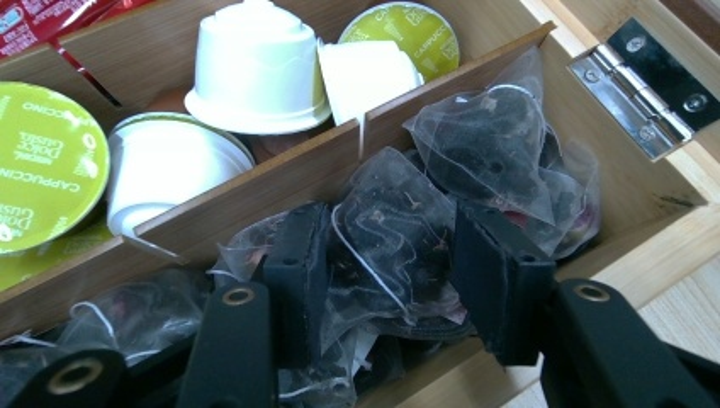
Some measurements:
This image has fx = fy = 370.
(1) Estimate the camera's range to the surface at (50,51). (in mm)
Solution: 114
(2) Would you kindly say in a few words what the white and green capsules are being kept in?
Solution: A divided wooden box
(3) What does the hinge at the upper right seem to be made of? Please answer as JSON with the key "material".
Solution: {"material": "metal"}
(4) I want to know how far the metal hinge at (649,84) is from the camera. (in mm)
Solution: 110
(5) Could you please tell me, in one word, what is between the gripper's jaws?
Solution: Sachet
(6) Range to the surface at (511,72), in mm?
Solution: 115
